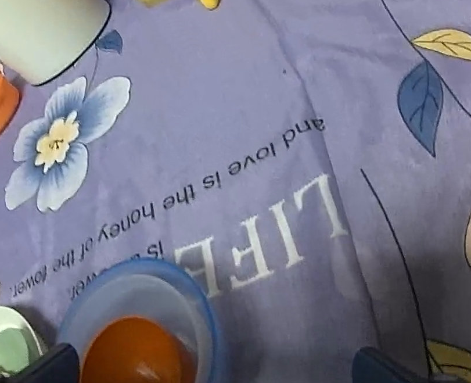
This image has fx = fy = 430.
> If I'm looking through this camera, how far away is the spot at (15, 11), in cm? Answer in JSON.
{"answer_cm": 40}
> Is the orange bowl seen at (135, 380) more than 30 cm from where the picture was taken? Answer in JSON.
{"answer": false}
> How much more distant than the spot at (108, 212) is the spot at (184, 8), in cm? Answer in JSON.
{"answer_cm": 9}
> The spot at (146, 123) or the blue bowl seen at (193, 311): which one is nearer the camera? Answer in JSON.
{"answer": "blue bowl seen at (193, 311)"}
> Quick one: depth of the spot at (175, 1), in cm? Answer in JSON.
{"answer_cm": 41}
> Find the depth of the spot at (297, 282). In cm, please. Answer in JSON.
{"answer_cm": 21}
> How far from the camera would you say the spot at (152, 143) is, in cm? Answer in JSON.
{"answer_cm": 32}
